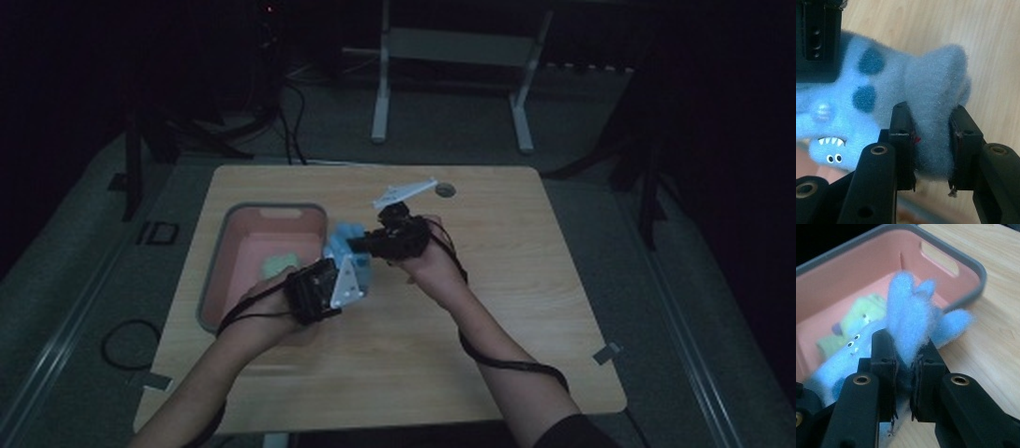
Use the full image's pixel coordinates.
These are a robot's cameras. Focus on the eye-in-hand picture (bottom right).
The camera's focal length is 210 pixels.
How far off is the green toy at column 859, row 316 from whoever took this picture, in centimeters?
27.5 centimeters
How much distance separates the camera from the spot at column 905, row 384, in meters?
0.089 meters
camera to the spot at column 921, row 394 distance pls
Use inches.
3.1 inches
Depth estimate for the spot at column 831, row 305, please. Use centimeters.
35.3 centimeters
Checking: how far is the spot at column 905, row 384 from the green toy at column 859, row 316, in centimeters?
20.2 centimeters
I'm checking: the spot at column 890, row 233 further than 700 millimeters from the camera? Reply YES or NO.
NO
